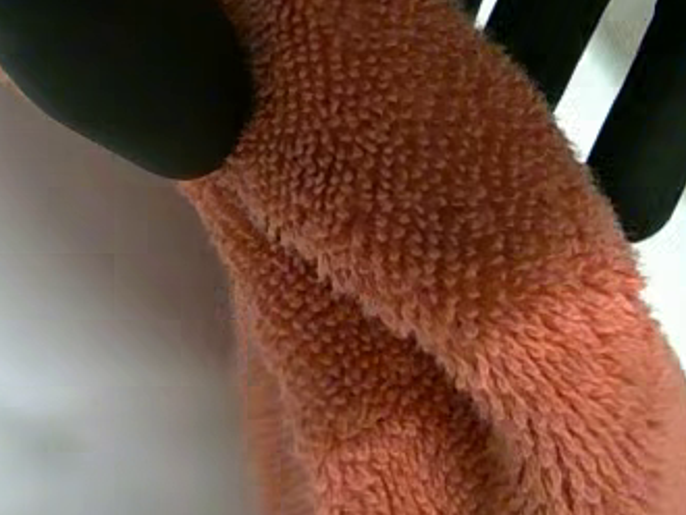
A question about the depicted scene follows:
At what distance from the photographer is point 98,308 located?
0.864ft

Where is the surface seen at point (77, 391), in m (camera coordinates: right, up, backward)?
(-0.077, -0.039, -0.245)

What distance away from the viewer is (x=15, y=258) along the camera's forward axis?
256 mm

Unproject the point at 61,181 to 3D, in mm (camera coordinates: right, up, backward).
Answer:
(-96, 26, -281)

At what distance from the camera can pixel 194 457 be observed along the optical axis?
255mm

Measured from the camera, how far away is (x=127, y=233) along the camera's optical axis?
285 millimetres

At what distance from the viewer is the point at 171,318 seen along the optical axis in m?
0.277

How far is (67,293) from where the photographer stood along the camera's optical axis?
260 mm

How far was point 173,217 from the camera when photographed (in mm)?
301

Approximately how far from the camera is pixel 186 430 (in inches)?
10.17

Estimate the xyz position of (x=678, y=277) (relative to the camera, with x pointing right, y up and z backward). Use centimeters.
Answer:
(21.5, -1.3, -51.8)

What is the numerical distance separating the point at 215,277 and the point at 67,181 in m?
0.060

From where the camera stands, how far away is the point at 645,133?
132 millimetres
